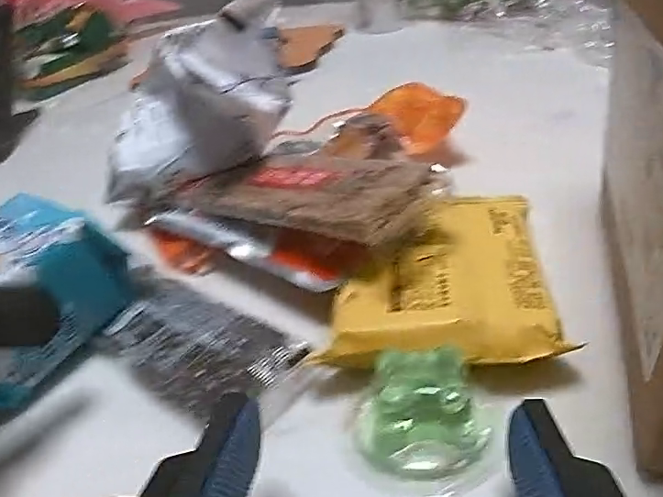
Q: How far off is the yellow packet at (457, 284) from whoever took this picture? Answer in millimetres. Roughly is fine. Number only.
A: 176
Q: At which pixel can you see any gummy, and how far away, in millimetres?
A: (425, 408), 139 millimeters
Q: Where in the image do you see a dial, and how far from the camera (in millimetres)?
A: no dial in this image
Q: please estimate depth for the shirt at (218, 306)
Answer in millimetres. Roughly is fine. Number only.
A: shirt not visible
